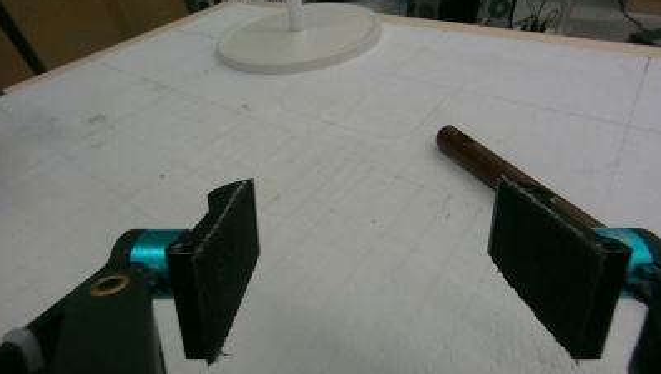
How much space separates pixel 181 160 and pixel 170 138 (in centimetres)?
4.1

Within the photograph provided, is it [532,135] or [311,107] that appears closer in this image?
[532,135]

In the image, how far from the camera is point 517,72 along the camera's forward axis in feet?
1.092

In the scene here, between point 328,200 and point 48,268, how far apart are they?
179 mm

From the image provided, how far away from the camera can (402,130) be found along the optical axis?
288 mm

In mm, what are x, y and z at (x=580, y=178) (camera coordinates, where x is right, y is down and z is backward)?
(159, -5, -225)

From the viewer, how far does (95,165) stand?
306 millimetres

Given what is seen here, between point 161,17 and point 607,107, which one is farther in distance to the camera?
point 161,17

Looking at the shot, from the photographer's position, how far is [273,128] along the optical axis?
31.3 centimetres

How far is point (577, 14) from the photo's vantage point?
2.010m

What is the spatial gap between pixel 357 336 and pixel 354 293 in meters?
0.023

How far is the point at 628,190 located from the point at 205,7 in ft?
7.502

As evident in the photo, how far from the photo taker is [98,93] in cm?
41.7

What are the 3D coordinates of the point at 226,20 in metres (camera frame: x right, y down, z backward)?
(-0.161, -0.259, -0.565)

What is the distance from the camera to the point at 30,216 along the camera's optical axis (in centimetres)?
26.5

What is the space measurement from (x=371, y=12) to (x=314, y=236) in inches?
14.58

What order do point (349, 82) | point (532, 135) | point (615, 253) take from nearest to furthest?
1. point (615, 253)
2. point (532, 135)
3. point (349, 82)

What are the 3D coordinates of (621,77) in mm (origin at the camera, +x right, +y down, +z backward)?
(252, -95, -305)

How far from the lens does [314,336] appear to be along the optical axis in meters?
0.172

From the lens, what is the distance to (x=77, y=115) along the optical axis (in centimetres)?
38.3

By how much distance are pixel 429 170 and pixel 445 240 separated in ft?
0.200

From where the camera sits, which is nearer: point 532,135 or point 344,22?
point 532,135

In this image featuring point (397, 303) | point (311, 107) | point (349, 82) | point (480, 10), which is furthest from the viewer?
point (480, 10)
